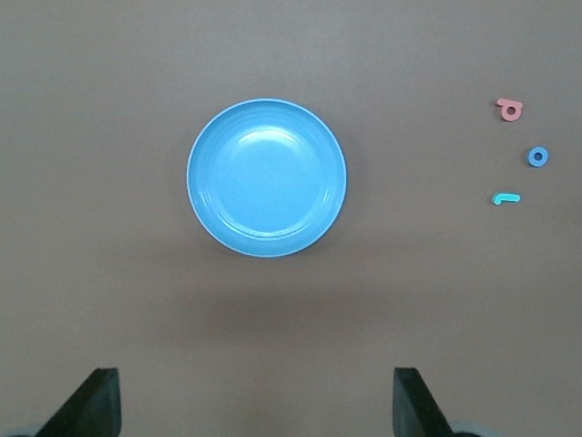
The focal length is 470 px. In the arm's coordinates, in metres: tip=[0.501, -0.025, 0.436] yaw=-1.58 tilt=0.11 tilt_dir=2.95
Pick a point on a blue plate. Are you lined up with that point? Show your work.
Blue plate: at (266, 162)
Where the gripper would land: (286, 186)
Offset right in the image ≈ -0.024 m
Offset up in the image ≈ 0.031 m
Image right, in the arm's axes = (cos(yaw), sin(yaw)) = (cos(-1.58), sin(-1.58)) = (-0.009, -1.000)
Image up, in the arm's axes = (-sin(yaw), cos(yaw)) = (1.000, -0.009)
Move = offset right * image right + offset up * image up = -0.024 * (-0.009, -1.000) + 0.031 * (1.000, -0.009) = (0.031, 0.024) m
New position = tip + move = (0.501, -0.025) + (0.031, 0.024) = (0.532, -0.001) m
Length of the move = sqrt(0.031^2 + 0.024^2) = 0.039 m
Lined up (within 0.02 m)? 0.039 >= 0.02, so no
